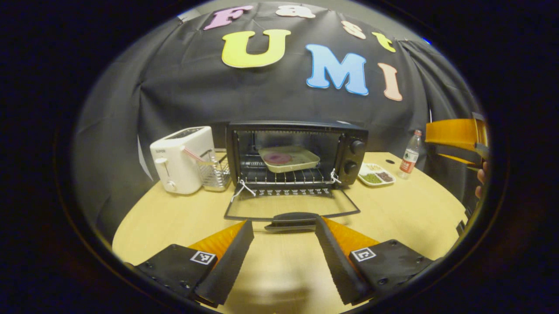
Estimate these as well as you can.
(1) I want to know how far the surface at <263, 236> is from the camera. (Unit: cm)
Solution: 23.8
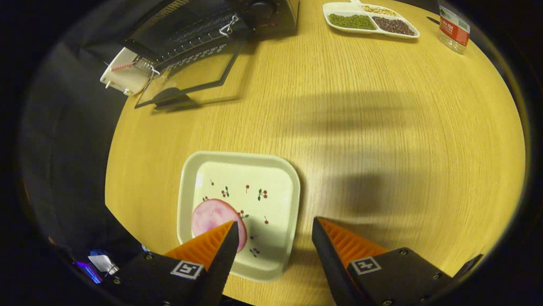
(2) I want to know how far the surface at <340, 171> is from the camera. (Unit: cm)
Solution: 14.5
